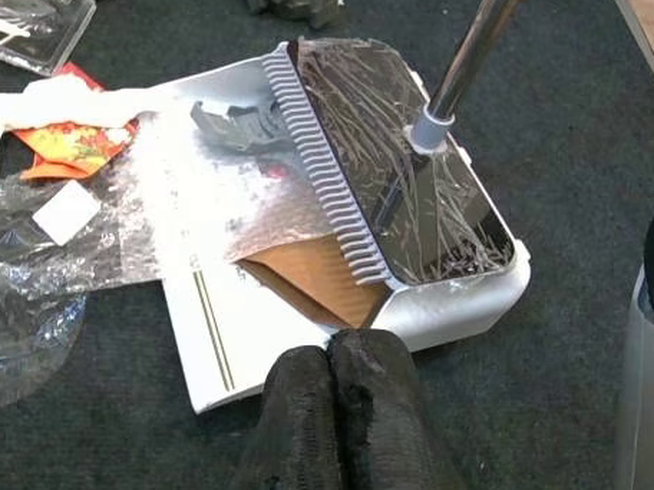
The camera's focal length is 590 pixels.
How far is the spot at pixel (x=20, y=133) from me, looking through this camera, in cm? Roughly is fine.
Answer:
40 centimeters.
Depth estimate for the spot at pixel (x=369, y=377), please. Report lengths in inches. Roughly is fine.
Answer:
3 inches.
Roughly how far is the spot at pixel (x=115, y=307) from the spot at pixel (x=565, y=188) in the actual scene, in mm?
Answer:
421 millimeters.
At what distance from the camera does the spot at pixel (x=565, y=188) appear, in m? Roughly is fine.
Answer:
0.56 meters.
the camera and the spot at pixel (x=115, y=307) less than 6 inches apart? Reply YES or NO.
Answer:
NO.
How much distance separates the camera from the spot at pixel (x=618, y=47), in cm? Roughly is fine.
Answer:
72 centimeters.
